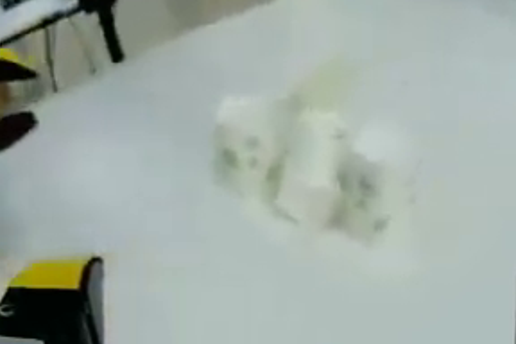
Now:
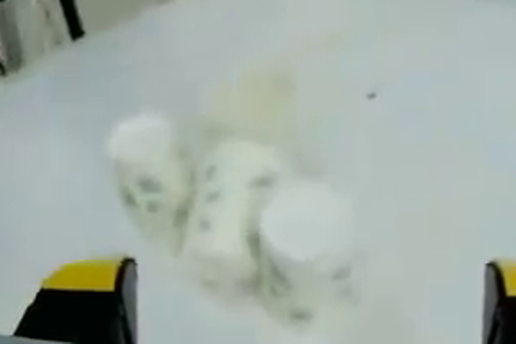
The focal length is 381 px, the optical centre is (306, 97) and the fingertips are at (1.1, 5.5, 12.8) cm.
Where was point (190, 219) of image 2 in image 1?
[285, 170]
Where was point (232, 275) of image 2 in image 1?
[321, 208]
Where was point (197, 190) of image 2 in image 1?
[289, 147]
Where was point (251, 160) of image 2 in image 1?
[328, 122]
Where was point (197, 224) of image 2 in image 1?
[294, 171]
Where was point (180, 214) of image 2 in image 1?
[272, 169]
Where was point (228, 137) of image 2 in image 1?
[306, 108]
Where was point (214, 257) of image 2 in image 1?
[309, 193]
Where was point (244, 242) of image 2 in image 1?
[333, 180]
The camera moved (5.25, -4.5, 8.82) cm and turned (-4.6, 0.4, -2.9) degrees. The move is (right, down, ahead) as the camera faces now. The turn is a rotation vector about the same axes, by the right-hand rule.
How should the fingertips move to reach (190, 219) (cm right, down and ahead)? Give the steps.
In image 1: (285, 170)
Lens distortion: too large to triangulate
Depth by eye ~ 22.3 cm
Right of the camera ~ -7.3 cm
Down from the camera ~ 7.6 cm
Offset = (right, down, depth) - fingertips = (-7.3, 7.6, 22.3) - (1.1, 5.5, 12.8) = (-8.4, 2.1, 9.5) cm
Would the fingertips close on that exact spot? no
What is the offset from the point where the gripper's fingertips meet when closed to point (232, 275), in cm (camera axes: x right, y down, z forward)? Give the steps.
In image 1: (321, 208)
Lens distortion: too large to triangulate
Depth by eye ~ 21.6 cm
Right of the camera ~ -4.6 cm
Down from the camera ~ 11.0 cm
Offset = (right, down, depth) - fingertips = (-4.6, 11.0, 21.6) - (1.1, 5.5, 12.8) = (-5.7, 5.5, 8.8) cm
Would the fingertips close on that exact spot? no
